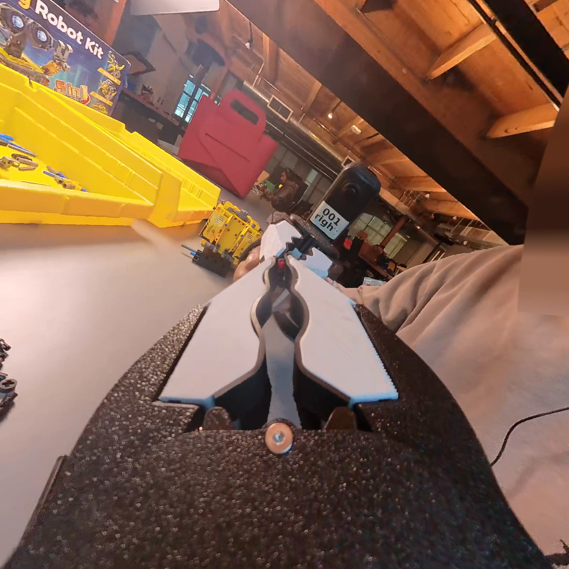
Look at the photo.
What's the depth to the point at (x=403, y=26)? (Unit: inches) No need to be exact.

~118 inches

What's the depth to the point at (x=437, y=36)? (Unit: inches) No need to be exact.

~115 inches

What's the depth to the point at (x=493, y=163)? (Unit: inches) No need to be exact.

~138 inches

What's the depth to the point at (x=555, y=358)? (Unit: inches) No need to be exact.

~8 inches

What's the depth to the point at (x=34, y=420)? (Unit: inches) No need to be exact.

~6 inches

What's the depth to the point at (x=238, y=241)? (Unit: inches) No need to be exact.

~17 inches

